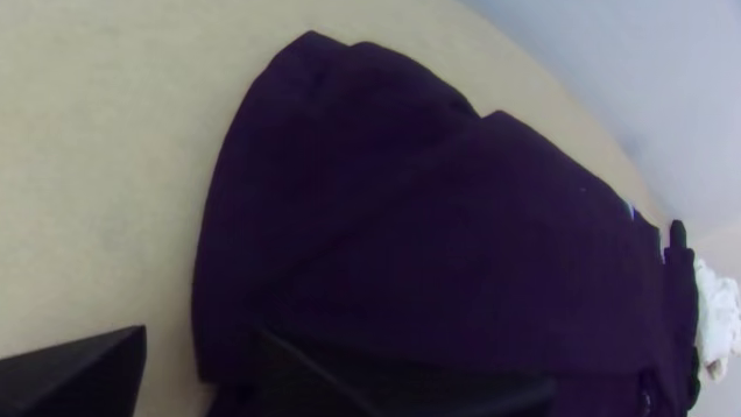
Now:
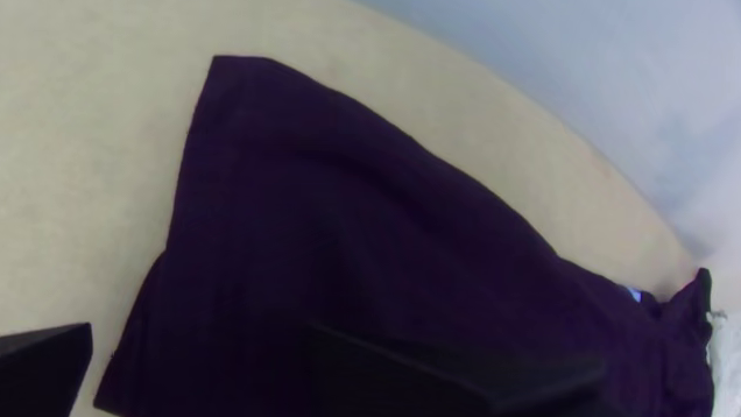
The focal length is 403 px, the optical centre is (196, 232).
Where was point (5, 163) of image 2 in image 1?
[83, 1]
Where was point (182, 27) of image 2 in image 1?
out of view
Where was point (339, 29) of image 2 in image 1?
out of view
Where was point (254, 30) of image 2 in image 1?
out of view
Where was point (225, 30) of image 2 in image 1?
out of view
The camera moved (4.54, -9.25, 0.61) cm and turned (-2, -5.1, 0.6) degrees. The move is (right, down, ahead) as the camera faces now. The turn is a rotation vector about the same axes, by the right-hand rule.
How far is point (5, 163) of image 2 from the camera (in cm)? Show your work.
In image 1: (83, 1)
Lens distortion: too large to triangulate
Depth by eye ~ 17.1 cm
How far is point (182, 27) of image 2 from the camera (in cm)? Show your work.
In image 1: out of view, so can't triangulate
Depth by eye ~ 19.8 cm
